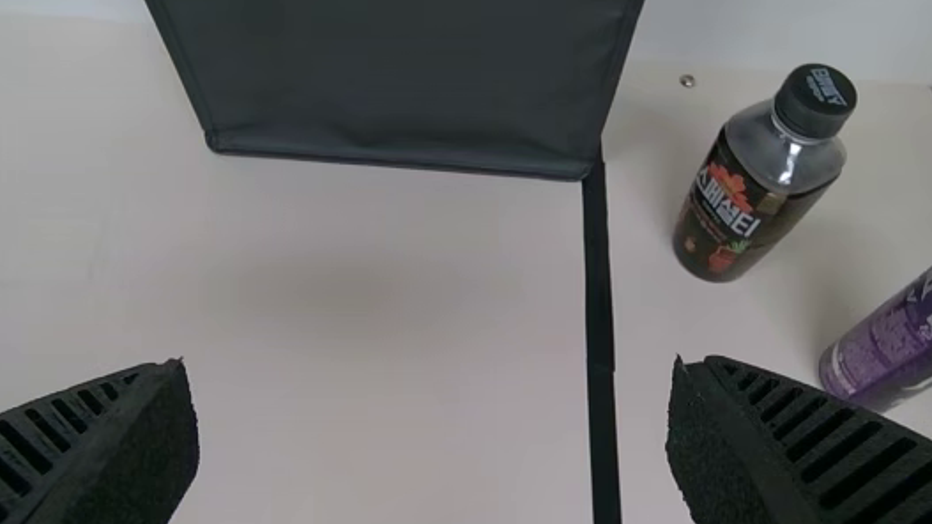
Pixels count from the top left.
What's farther from the viewpoint: the black strip near (596, 255) or the bottle near (777, 156)? Answer in JSON. Answer: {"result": "black strip"}
Jaw opening for the bottle near (777, 156) in cm? Answer in JSON. Answer: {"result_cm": 7.3}
what is distance between the black strip near (596, 255) and the bottle near (777, 156)
I need it in cm. Answer in JSON. Answer: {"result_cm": 15.0}
How long is the bottle near (777, 156), measured along its longest visible side in cm? Answer in JSON. Answer: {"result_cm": 16.2}
